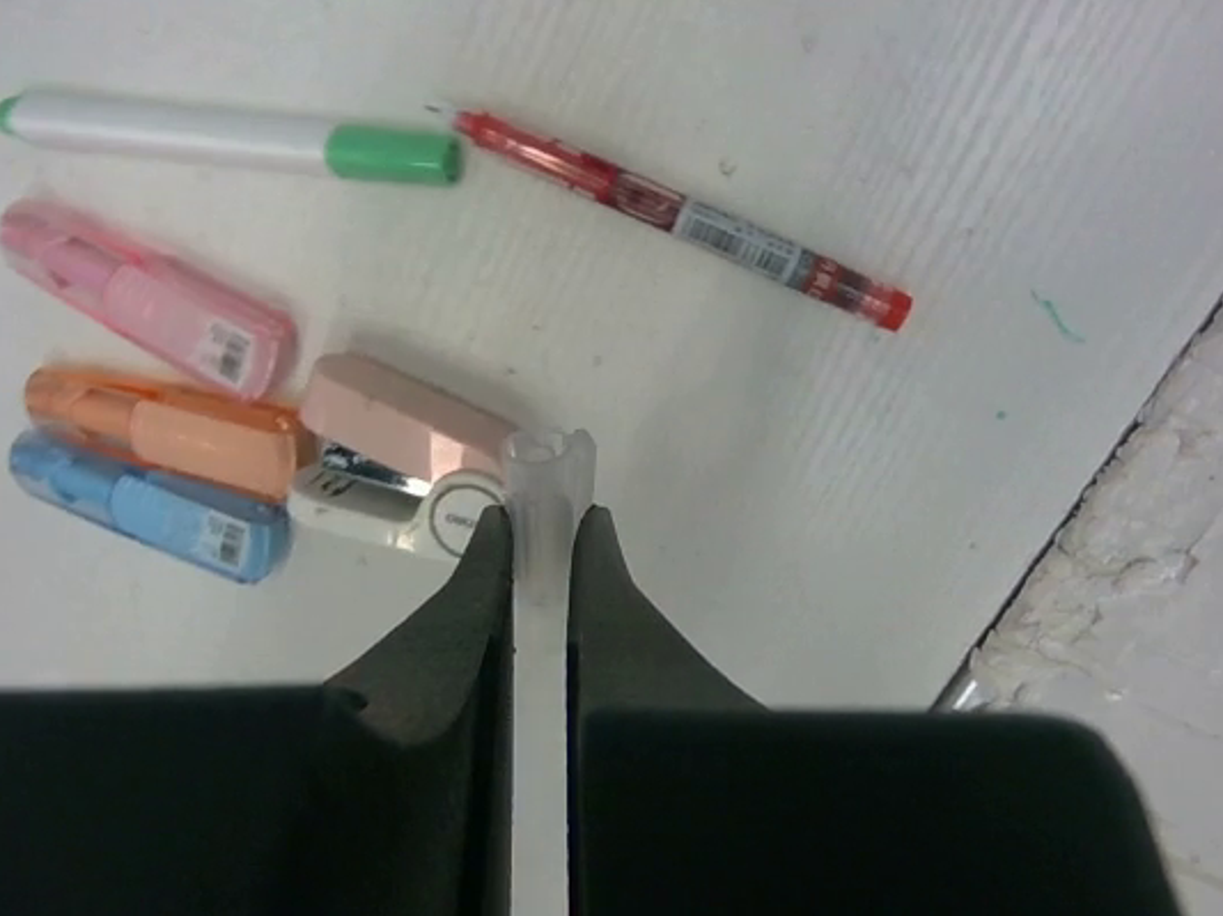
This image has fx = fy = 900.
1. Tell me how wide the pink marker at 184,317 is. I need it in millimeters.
About 24 millimeters across.
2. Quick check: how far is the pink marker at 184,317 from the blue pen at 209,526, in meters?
Just about 0.060 meters.
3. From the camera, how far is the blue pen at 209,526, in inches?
Approximately 9.9 inches.
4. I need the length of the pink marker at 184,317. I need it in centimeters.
I'd say 8.6 centimeters.
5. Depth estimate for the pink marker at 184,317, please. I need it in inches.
Around 9.2 inches.
